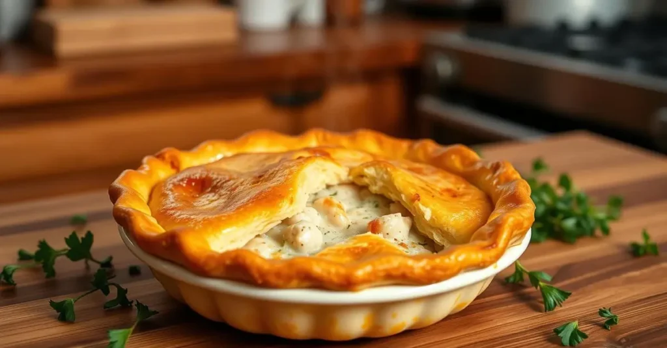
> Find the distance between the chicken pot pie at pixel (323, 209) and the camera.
around 69.2 cm
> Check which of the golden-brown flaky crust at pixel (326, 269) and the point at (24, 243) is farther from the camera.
the point at (24, 243)
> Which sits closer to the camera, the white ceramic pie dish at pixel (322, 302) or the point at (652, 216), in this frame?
the white ceramic pie dish at pixel (322, 302)
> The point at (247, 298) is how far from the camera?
around 61.2 cm
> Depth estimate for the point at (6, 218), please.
around 84.1 cm
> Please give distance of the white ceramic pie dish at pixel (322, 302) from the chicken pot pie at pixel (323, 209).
around 10.0 cm
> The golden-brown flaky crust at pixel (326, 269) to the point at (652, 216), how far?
around 34.3 cm
